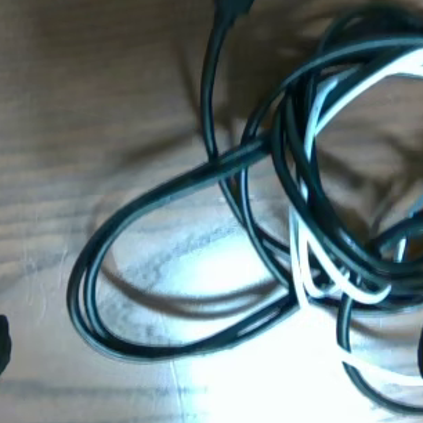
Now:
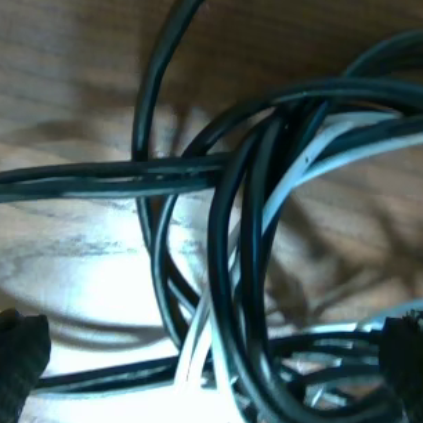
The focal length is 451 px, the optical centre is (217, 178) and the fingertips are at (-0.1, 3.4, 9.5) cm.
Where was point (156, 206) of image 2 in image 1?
[235, 185]
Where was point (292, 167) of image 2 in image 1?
[309, 122]
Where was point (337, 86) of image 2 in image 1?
[316, 61]
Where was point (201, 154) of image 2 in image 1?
[251, 139]
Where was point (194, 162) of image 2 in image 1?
[249, 144]
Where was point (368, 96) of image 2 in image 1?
[337, 59]
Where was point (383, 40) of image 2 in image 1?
[333, 24]
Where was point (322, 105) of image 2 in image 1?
[312, 77]
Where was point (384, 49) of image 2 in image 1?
[335, 28]
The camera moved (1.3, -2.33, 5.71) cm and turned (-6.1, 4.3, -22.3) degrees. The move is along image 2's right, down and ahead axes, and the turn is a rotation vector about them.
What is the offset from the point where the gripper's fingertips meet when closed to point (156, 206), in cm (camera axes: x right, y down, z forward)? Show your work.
Same point in image 1: (235, 185)
Lens distortion: small
Without the rotation = (235, 185) rotated by (6.1, -4.3, 22.3) degrees = (207, 138)
Parallax in y = 138 - 206 = -68 px
Pixels from centre = 138 - 178 = -40 px
Depth = (focal length · move down - pixels from centre · move ahead) / parallax = (451 · (-2.33) - (-40) · 5.71) / (-68) = (-1050.83 - (-228.4)) / (-68) = -822.43 / (-68) = 12.1 cm
Right of the camera = (x - centre x) · depth / focal length = (156 - 217) · 12.1 / 451 = -1.6 cm
Down from the camera = (y - centre y) · depth / focal length = (206 - 178) · 12.1 / 451 = 0.8 cm
Offset = (right, down, depth) - fingertips = (-1.6, 0.8, 12.1) - (-0.1, 3.4, 9.5) = (-1.5, -2.6, 2.6) cm
Is that point where the fingertips would close? no
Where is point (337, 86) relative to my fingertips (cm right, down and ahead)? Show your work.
Same point in image 1: (316, 61)
Lens distortion: small
Without the rotation = (316, 61) rotated by (6.1, -4.3, 22.3) degrees = (331, 53)
Parallax in y = 53 - 86 = -33 px
Pixels from centre = 53 - 178 = -125 px
Depth = (focal length · move down - pixels from centre · move ahead) / parallax = (451 · (-2.33) - (-125) · 5.71) / (-33) = (-1050.83 - (-713.75)) / (-33) = -337.08 / (-33) = 10.2 cm
Right of the camera = (x - centre x) · depth / focal length = (337 - 217) · 10.2 / 451 = 2.7 cm
Down from the camera = (y - centre y) · depth / focal length = (86 - 178) · 10.2 / 451 = -2.1 cm
Offset = (right, down, depth) - fingertips = (2.7, -2.1, 10.2) - (-0.1, 3.4, 9.5) = (2.8, -5.5, 0.7) cm
Is that point where the fingertips would close? no
